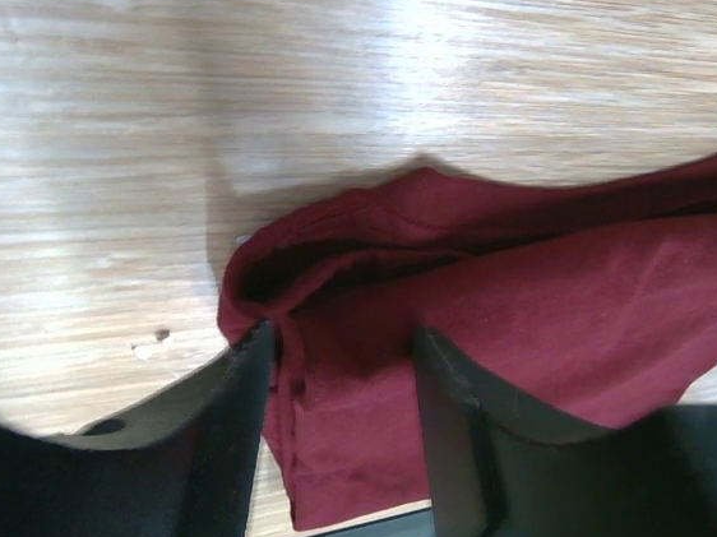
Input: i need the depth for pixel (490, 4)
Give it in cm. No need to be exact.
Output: 12 cm from the camera.
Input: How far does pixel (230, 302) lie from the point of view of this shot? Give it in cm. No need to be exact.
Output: It's about 14 cm away.
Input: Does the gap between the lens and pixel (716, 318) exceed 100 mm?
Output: yes
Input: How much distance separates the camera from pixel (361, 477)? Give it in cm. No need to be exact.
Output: Maybe 27 cm.
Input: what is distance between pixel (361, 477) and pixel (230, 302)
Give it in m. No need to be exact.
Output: roughly 0.17 m
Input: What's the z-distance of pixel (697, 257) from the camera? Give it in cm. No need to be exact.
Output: It's about 18 cm away.
